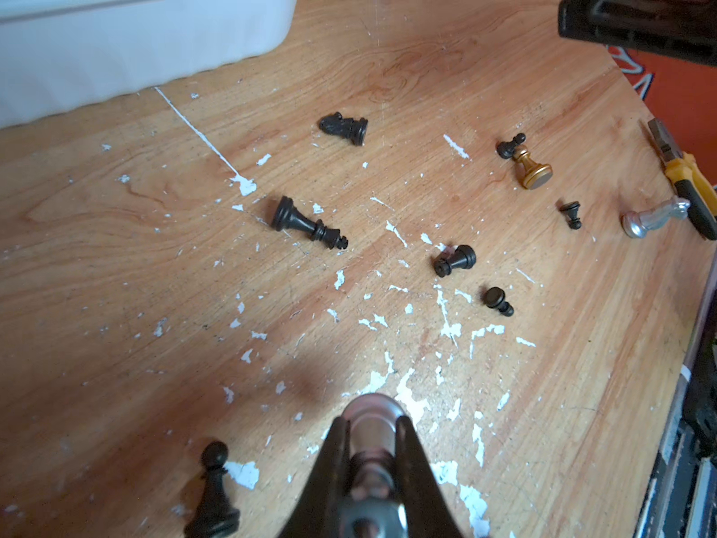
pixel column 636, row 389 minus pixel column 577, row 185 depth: -0.046 meters
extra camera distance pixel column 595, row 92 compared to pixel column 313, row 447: 0.211 meters
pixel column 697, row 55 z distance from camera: 0.126 meters
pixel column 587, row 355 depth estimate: 0.245 meters
